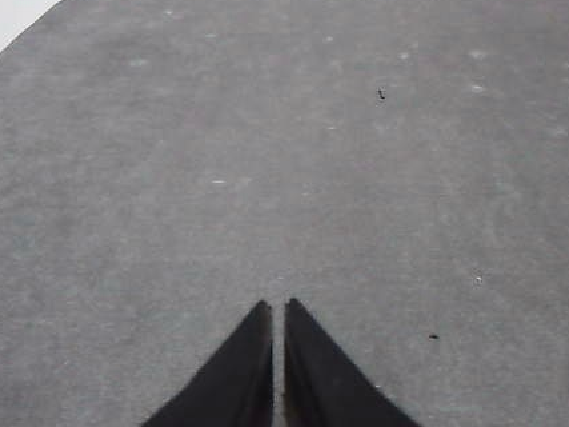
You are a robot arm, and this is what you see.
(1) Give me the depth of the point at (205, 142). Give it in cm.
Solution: Close to 40.8 cm.
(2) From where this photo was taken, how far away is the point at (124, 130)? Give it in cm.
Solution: Its depth is about 42.3 cm.
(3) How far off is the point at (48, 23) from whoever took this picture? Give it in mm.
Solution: Maybe 617 mm.
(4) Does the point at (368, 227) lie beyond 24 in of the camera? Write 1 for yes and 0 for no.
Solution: 0
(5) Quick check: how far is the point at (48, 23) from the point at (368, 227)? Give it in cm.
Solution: About 45.5 cm.
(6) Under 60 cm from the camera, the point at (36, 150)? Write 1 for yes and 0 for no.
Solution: 1
